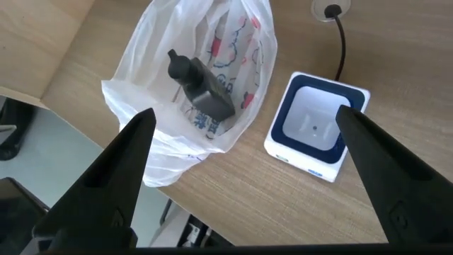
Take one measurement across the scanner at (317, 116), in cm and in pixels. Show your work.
True size ≈ 11.7 cm
Endpoints: (296, 166), (333, 80)
Apparent size = √((333 - 296)² + (166 - 80)²) = 94 px
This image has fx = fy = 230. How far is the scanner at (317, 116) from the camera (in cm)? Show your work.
Distance from the camera = focal length · true size / apparent size = 230 · 11.7 / 94 = 28.6 cm
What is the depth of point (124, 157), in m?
0.084
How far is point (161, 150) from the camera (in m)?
0.334
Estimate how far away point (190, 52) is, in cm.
44.5
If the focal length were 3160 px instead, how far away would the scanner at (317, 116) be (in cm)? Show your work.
Distance from the camera = focal length · true size / apparent size = 3160 · 11.7 / 94 = 393.3 cm
